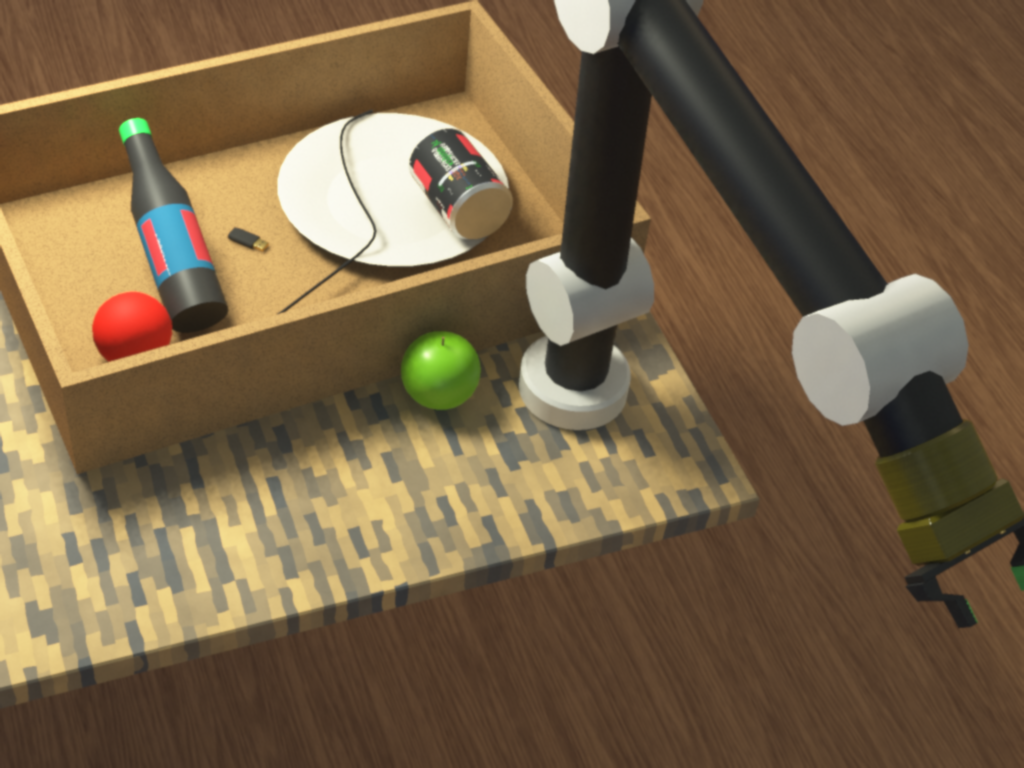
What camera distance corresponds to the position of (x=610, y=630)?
224.8 centimetres

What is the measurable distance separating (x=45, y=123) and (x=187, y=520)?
487 millimetres

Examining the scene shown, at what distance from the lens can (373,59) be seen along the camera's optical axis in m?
1.84

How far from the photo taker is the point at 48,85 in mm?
2938

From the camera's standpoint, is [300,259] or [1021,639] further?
[1021,639]

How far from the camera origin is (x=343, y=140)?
1.84m

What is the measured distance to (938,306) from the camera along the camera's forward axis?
1.14 metres

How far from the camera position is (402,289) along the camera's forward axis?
1.54m

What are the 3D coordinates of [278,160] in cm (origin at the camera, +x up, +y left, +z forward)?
(25.1, 26.2, 183.3)

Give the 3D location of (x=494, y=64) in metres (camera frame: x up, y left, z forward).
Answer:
(0.361, 0.020, 1.846)

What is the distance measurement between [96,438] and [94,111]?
410mm

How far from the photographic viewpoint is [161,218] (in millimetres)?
1625

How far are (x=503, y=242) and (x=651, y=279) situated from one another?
299mm

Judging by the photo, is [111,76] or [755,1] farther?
[755,1]

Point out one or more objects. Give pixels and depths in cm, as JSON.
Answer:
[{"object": "plate", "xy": [379, 188], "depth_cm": 180.9}, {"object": "bottle", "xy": [171, 237], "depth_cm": 161.8}]

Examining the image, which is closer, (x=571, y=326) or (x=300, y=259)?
(x=571, y=326)

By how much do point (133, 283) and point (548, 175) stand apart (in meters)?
0.46

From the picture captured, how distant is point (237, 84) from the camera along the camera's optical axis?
1.78m
